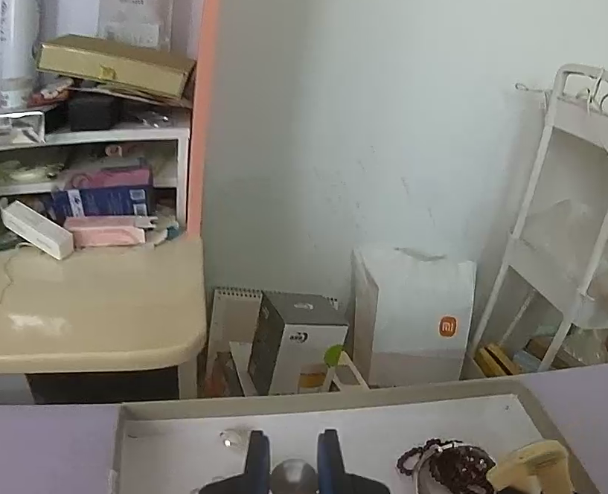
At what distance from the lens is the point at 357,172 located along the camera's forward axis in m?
0.793

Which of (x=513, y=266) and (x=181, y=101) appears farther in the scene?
(x=513, y=266)

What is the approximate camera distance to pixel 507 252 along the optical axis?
85.0 centimetres

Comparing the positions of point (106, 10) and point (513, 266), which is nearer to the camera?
point (106, 10)

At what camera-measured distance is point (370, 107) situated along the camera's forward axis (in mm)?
742

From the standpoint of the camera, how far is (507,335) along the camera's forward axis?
2.913 ft

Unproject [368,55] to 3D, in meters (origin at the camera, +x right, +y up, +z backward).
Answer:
(0.104, 0.316, -0.697)

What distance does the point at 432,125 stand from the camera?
0.772 meters

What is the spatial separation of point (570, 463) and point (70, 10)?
30.87 inches

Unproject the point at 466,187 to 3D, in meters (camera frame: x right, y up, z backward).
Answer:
(0.312, 0.123, -0.843)

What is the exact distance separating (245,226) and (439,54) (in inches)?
17.82

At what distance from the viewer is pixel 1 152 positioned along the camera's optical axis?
51.2 cm

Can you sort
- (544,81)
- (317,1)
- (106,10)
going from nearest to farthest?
(106,10)
(317,1)
(544,81)

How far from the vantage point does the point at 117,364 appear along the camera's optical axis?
0.331 m

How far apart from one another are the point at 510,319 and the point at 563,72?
0.522m

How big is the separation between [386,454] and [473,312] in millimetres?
724

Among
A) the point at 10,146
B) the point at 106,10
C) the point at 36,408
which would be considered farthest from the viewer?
the point at 106,10

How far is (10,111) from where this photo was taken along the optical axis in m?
0.423

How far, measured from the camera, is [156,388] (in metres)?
0.388

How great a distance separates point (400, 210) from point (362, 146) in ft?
0.487

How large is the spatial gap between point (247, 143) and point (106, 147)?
0.863 feet

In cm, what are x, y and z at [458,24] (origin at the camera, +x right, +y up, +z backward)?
(25.7, 39.0, -68.5)

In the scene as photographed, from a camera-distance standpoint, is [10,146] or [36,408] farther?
[10,146]
